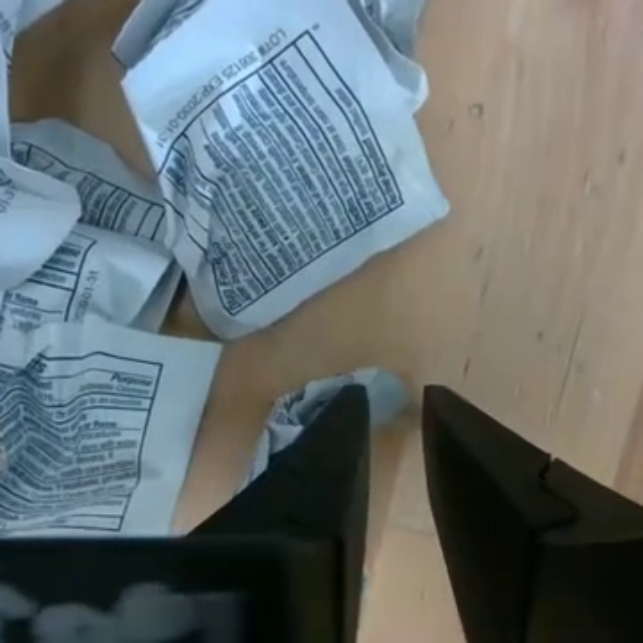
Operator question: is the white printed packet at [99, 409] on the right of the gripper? No.
